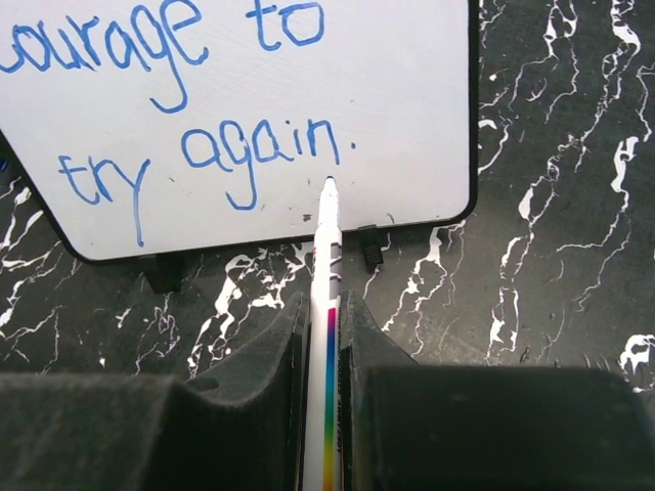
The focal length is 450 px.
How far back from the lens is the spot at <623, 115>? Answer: I'd say 34 centimeters.
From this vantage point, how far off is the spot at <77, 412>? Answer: Depth: 3 centimeters.
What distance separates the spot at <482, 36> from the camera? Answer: It's roughly 39 centimeters from the lens.
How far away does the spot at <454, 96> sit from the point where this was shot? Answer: That's 25 centimeters.
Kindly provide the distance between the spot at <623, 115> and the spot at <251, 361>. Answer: Best guess: 38 centimeters.
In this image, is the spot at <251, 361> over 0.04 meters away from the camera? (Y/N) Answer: Y
